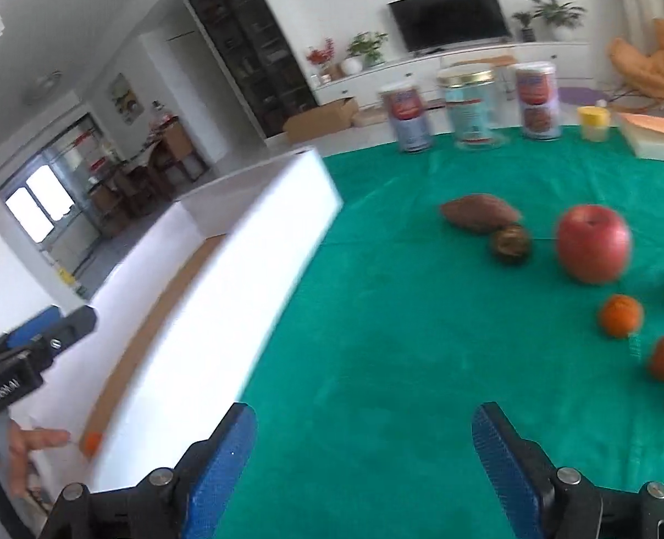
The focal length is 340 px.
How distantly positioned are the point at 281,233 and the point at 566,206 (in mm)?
296

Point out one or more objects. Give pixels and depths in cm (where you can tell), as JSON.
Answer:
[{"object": "green cloth", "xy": [385, 324], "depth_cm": 27.0}, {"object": "sweet potato", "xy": [479, 212], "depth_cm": 29.8}, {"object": "orange", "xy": [93, 441]}, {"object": "red apple", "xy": [593, 241], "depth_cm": 18.9}]

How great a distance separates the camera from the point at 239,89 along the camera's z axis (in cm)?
308.5

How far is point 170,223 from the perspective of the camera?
54.2cm

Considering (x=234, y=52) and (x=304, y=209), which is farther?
(x=234, y=52)

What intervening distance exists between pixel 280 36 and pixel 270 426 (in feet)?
10.808

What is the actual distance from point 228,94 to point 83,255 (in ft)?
10.591

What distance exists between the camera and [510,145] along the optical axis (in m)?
0.418

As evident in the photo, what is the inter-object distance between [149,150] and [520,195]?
13.766 ft

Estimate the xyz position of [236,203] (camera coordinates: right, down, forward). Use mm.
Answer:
(-151, -107, 517)

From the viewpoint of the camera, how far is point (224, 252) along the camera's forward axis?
27.9 centimetres

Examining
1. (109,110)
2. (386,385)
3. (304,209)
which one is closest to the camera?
(386,385)

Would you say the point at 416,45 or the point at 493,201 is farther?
the point at 416,45

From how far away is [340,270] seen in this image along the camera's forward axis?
0.349m

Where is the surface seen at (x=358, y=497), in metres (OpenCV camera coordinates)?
(0.014, 0.138, 0.173)

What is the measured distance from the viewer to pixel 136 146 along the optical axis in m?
4.279

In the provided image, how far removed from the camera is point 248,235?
0.996ft

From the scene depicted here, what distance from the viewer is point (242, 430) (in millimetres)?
98
